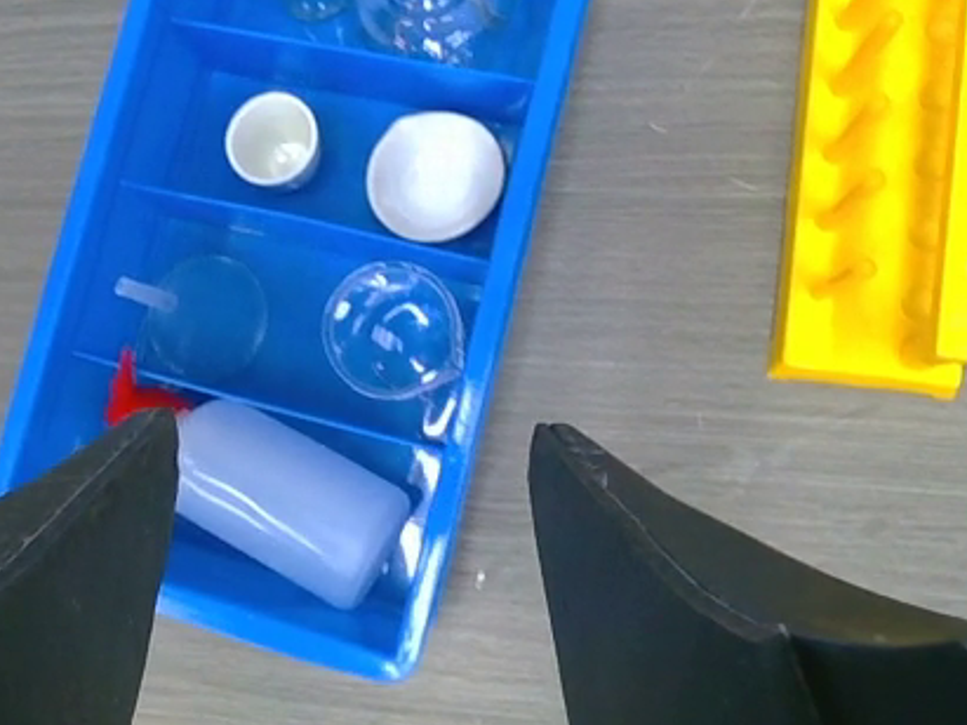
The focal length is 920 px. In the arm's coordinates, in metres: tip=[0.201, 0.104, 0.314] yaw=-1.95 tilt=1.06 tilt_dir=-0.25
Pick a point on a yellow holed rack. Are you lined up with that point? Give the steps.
Yellow holed rack: pixel (892, 224)
Spot straight below the gripper: (496, 473)
Gap right in the image ≈ 0.178 m
Gap up in the image ≈ 0.110 m
Image right, in the arm's axes = (cos(yaw), sin(yaw)) = (cos(-1.95), sin(-1.95)) = (-0.370, -0.929)
Image up, in the arm's axes = (-sin(yaw), cos(yaw)) = (0.929, -0.370)
Move = gap right × image right + gap up × image up = 0.178 × (-0.370, -0.929) + 0.110 × (0.929, -0.370) = (0.036, -0.206) m
New position = tip + move = (0.201, 0.104) + (0.036, -0.206) = (0.237, -0.102) m
Length of the move = √(0.036² + (-0.206)²) = 0.209 m
Lined up (within 0.02 m)? 0.209 ≥ 0.02, so no
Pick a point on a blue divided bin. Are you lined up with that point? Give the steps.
Blue divided bin: pixel (208, 38)
Spot straight below the gripper: (496, 473)
Gap right in the image ≈ -0.130 m
Gap up in the image ≈ 0.205 m
Image right, in the arm's axes = (cos(yaw), sin(yaw)) = (cos(-1.95), sin(-1.95)) = (-0.370, -0.929)
Image up, in the arm's axes = (-sin(yaw), cos(yaw)) = (0.929, -0.370)
Move = gap right × image right + gap up × image up = -0.130 × (-0.370, -0.929) + 0.205 × (0.929, -0.370) = (0.239, 0.045) m
New position = tip + move = (0.201, 0.104) + (0.239, 0.045) = (0.440, 0.149) m
Length of the move = √(0.239² + 0.045²) = 0.243 m
Lined up (within 0.02 m)? 0.243 ≥ 0.02, so no
